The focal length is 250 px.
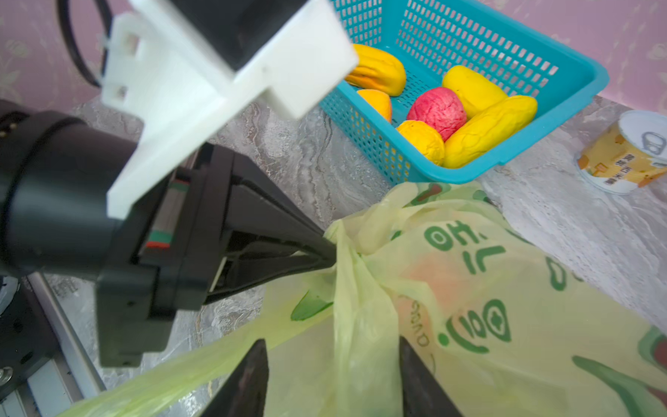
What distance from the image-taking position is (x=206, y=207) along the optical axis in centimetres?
9.6

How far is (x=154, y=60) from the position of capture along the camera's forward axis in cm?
7.4

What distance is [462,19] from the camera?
37.0 centimetres

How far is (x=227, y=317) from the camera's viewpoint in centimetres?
24.9

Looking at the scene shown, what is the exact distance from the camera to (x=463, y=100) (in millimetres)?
347

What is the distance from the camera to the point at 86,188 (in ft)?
0.282

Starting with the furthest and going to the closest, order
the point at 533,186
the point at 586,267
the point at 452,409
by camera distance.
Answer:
the point at 533,186 > the point at 586,267 > the point at 452,409

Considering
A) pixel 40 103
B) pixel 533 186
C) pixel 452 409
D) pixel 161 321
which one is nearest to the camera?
pixel 452 409

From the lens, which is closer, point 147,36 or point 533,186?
point 147,36

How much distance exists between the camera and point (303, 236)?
0.419 feet

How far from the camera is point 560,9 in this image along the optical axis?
413 mm

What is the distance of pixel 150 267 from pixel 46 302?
12.22 inches

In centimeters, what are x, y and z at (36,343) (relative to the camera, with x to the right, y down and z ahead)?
(-27.7, 11.8, 22.9)

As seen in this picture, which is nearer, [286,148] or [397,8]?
[286,148]

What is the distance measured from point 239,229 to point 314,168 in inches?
9.88

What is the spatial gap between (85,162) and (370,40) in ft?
1.595

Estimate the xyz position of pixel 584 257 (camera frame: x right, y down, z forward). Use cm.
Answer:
(27.8, 5.1, 28.5)

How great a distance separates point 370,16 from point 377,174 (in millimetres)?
282

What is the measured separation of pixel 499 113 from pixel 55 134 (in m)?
0.367

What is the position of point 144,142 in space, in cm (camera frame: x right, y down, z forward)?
(-6.3, -2.0, 8.2)

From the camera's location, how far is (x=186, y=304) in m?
0.083

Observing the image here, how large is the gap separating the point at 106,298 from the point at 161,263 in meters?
0.016

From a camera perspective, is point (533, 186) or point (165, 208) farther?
point (533, 186)
